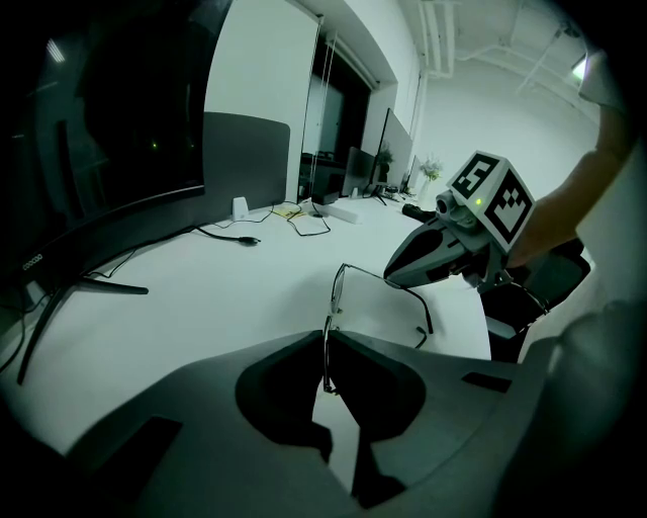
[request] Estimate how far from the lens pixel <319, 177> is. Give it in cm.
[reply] approximately 107 cm
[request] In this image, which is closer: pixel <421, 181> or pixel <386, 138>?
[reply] pixel <386, 138>
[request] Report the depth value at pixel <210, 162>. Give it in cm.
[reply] approximately 25 cm
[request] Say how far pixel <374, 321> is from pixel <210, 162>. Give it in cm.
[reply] approximately 42 cm
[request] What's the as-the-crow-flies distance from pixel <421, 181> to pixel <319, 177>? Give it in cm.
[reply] approximately 144 cm
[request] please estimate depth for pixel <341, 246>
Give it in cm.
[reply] approximately 33 cm
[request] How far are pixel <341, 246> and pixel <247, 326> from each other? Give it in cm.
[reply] approximately 24 cm
